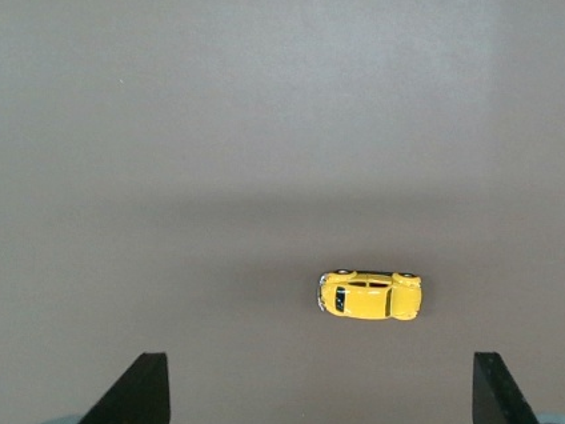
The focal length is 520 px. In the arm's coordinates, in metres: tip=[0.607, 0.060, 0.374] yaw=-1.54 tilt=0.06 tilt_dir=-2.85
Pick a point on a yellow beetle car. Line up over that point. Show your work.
Yellow beetle car: at (348, 292)
Where the gripper would land: (339, 174)
Gap right in the image: about 0.006 m
Gap up in the image: about -0.115 m
Image right, in the arm's axes = (cos(yaw), sin(yaw)) = (cos(-1.54), sin(-1.54)) = (0.031, -1.000)
Image up, in the arm's axes = (-sin(yaw), cos(yaw)) = (1.000, 0.031)
Move = gap right * image right + gap up * image up = 0.006 * (0.031, -1.000) + (-0.115) * (1.000, 0.031) = (-0.115, -0.010) m
Target = tip + move = (0.607, 0.060) + (-0.115, -0.010) = (0.492, 0.050) m
Distance to move = sqrt((-0.115)^2 + (-0.010)^2) = 0.115 m
Lined up before moving (within 0.02 m)? 0.115 >= 0.02, so no
